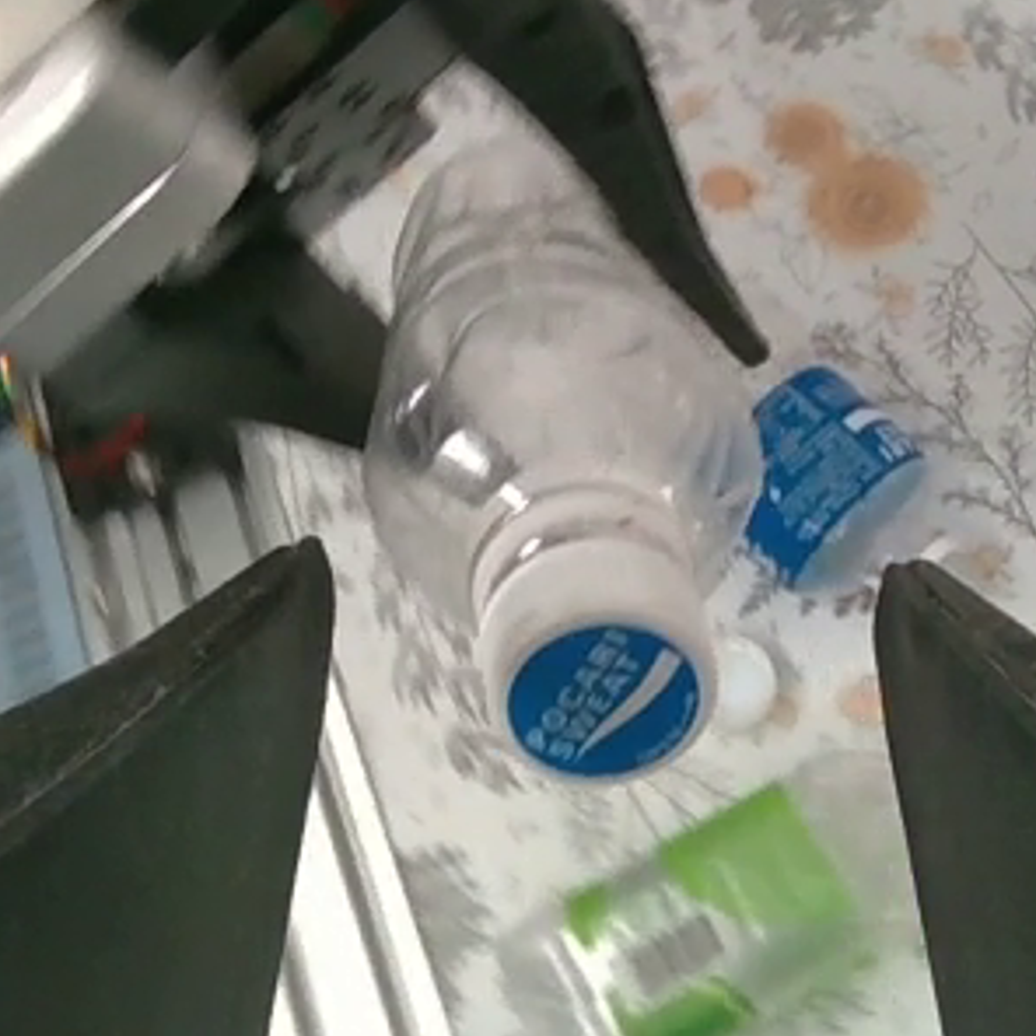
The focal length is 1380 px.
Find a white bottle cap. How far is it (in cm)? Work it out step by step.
Pixel: (593, 649)
Edge pixels: (548, 499), (635, 776)
Size in pixels = √((635 − 548)² + (776 − 499)²) = 290 px
Real size ≈ 3.8 cm
Distance = focal length × real size / size in pixels = 1380 × 3.8 / 290 = 18.1 cm
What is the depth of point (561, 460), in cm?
19.2
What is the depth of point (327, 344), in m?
0.255
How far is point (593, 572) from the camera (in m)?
0.172
